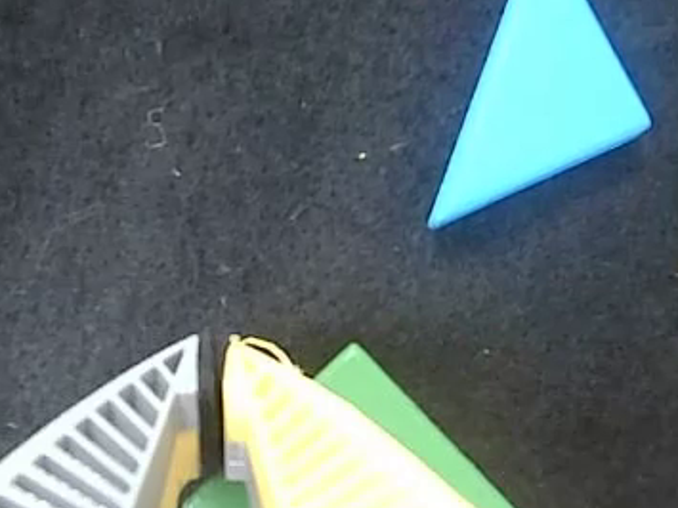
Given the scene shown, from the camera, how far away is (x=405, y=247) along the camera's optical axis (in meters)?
0.13

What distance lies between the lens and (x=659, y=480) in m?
0.13

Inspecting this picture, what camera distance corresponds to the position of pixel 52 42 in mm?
134

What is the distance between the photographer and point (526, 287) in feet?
0.44

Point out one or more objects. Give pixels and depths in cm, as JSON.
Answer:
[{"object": "light blue triangle", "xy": [545, 90], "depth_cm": 12.6}]

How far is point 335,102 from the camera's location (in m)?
0.13

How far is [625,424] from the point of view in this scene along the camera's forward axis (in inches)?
5.24

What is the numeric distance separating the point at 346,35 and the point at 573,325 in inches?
2.19

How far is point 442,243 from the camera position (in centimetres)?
13.4

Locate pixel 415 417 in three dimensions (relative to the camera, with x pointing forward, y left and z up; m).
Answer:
(0.124, -0.011, -0.023)

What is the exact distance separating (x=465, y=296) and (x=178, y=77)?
5.6cm

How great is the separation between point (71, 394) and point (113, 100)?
1.83 inches

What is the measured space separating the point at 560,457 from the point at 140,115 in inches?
3.22

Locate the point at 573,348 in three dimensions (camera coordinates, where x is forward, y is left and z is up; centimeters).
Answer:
(13.3, -3.5, -1.4)

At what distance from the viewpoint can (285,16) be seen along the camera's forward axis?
13.5cm
